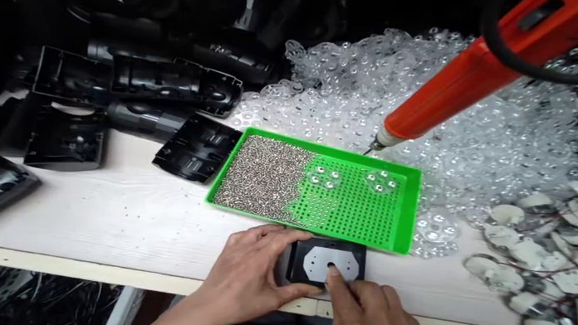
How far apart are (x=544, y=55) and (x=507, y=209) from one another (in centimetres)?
31.1

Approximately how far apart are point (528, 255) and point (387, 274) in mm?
170

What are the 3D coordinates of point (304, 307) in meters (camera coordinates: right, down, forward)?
(0.017, 0.214, 0.285)

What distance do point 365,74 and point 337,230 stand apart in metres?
0.286

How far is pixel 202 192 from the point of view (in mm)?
341

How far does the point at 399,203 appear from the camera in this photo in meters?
0.364

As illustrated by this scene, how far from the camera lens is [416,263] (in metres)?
0.337

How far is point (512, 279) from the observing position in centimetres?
31.7

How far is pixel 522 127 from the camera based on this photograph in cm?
39.7

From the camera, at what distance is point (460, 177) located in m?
0.360

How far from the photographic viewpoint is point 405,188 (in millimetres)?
373

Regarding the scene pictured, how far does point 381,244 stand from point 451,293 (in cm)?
11.7

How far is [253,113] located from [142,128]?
15.5 centimetres

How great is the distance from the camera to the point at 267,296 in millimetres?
246

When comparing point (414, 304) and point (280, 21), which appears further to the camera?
point (280, 21)

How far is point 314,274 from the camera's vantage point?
27.7 cm

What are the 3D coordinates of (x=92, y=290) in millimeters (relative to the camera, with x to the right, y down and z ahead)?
(-457, 393, 562)

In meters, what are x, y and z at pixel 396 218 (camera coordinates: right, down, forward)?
(0.140, 0.098, 0.351)

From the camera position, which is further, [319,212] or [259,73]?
[259,73]

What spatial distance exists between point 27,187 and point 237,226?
256 mm
